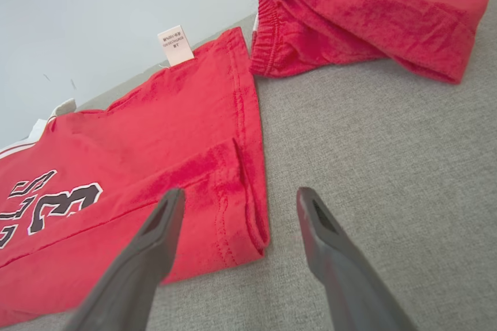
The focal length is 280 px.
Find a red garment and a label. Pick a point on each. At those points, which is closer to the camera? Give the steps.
Red garment: at (351, 10), depth ≈ 15.9 cm
Label: at (177, 49), depth ≈ 26.9 cm
Compare the depths: 15.9 < 26.9
Closer: red garment
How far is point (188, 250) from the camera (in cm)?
15.7
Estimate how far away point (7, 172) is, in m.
0.311
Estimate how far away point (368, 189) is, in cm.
13.8
